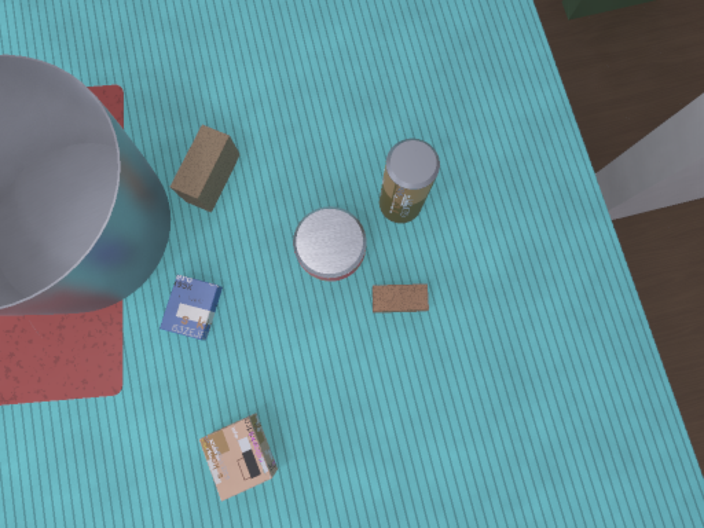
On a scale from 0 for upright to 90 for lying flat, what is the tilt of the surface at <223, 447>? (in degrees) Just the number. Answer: 90
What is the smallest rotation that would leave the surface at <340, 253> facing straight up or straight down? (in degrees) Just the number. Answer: 0
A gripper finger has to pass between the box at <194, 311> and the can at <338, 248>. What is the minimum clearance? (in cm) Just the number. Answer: 9.6
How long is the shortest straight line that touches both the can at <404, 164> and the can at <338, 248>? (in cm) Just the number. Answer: 3.3
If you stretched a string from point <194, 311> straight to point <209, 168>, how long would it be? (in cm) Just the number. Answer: 16.4
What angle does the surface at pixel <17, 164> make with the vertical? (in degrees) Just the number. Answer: 8
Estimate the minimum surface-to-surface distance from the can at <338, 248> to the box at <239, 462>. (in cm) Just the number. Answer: 16.9
